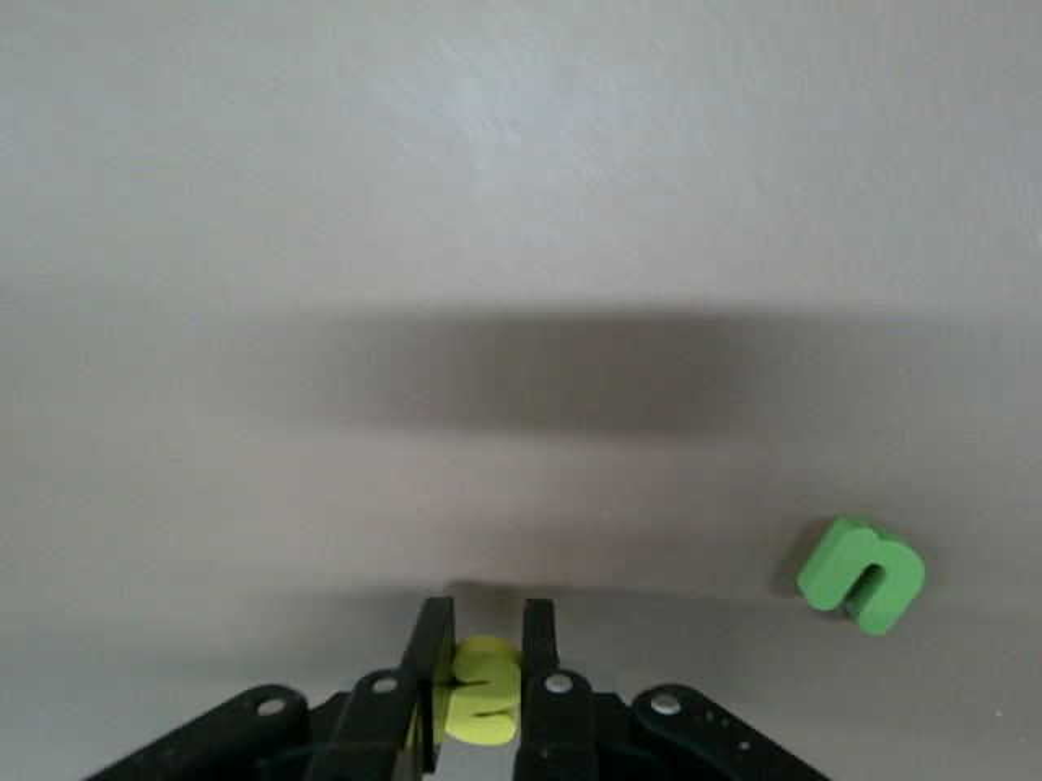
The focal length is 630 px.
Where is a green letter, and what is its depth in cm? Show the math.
Position in the image: (862, 573)
Endpoints: (815, 547), (910, 604)
Size in pixels = √((910 - 815)² + (604 - 547)²) = 111 px
True size ≈ 2.7 cm
Depth = focal length · true size / size in pixels = 630 · 2.7 / 111 = 15.3 cm
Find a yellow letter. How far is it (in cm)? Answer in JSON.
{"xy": [484, 692], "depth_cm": 14.8}
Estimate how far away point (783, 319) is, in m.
0.146
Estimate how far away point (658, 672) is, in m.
0.170
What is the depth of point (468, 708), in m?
0.149
